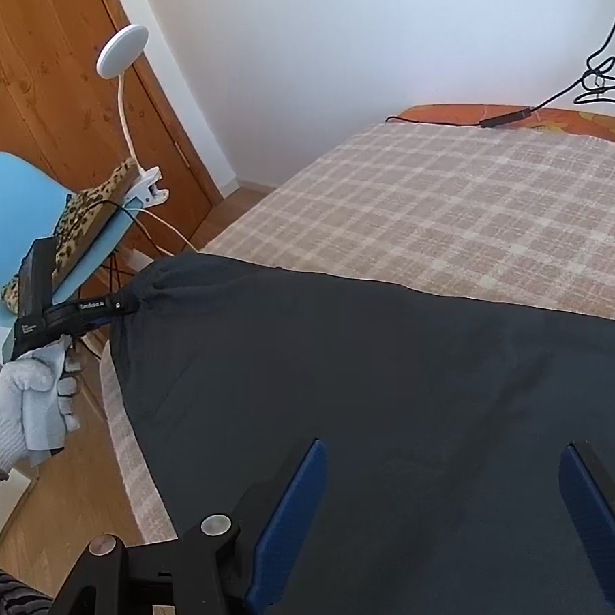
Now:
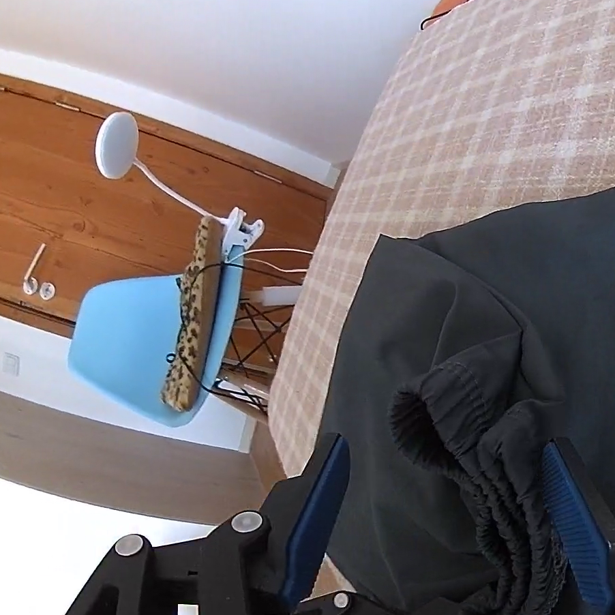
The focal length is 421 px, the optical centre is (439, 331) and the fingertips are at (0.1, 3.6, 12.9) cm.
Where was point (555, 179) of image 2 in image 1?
[421, 279]
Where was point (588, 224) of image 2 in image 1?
[425, 309]
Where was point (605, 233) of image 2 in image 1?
[437, 319]
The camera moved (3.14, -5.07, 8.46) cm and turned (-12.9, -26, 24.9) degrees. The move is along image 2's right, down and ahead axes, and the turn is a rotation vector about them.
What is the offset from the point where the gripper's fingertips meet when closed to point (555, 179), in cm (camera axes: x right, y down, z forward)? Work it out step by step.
In image 1: (421, 279)
Lens distortion: too large to triangulate
Depth by eye ≈ 19.8 cm
Right of the camera ≈ 5.9 cm
Down from the camera ≈ -7.7 cm
From the fingertips = (right, down, depth) − fingertips = (5.9, -7.7, 19.8) − (0.1, 3.6, 12.9) = (5.8, -11.3, 6.9) cm
Would closing now pinch that exact spot? no
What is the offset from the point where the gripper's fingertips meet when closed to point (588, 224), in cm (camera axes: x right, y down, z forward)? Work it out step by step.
In image 1: (425, 309)
Lens distortion: too large to triangulate
Depth by eye ≈ 16.2 cm
Right of the camera ≈ 6.1 cm
Down from the camera ≈ -4.4 cm
From the fingertips = (right, down, depth) − fingertips = (6.1, -4.4, 16.2) − (0.1, 3.6, 12.9) = (6.0, -8.0, 3.3) cm
Would closing now pinch that exact spot? no
